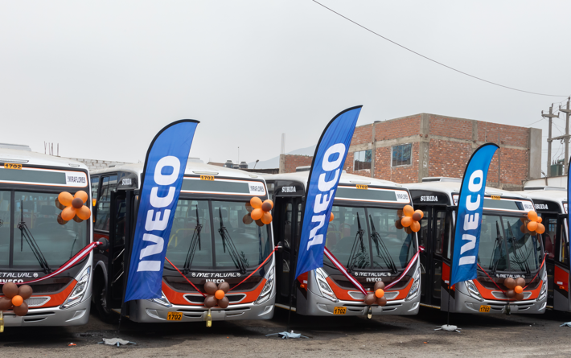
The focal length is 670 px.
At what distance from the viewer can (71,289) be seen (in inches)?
359

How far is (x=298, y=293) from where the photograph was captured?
438 inches

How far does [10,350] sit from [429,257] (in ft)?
24.8

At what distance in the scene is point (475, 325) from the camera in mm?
13118

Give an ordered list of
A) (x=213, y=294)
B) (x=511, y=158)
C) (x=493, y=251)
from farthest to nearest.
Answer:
(x=511, y=158) → (x=493, y=251) → (x=213, y=294)

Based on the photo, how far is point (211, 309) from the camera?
9868 mm

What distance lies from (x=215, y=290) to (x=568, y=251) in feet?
24.5

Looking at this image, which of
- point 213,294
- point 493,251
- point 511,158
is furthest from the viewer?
point 511,158

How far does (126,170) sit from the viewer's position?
11.1 m

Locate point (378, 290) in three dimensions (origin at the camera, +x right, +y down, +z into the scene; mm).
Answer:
(1499, 1806, 10977)

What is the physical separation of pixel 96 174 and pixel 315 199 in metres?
4.72

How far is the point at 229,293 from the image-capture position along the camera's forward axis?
394 inches

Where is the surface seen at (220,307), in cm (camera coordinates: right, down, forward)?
(-95, 188, 990)

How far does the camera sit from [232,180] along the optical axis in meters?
10.6

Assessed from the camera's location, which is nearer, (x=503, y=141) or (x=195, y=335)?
(x=195, y=335)

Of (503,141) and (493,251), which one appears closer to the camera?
(493,251)

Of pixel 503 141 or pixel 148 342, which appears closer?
pixel 148 342

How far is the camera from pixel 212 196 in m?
10.3

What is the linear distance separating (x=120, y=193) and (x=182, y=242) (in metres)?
1.75

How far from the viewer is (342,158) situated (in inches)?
420

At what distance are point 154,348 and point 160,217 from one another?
5.92ft

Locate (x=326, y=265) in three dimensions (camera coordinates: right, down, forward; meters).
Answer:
(0.67, 1.39, 10.98)

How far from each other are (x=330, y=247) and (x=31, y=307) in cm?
469
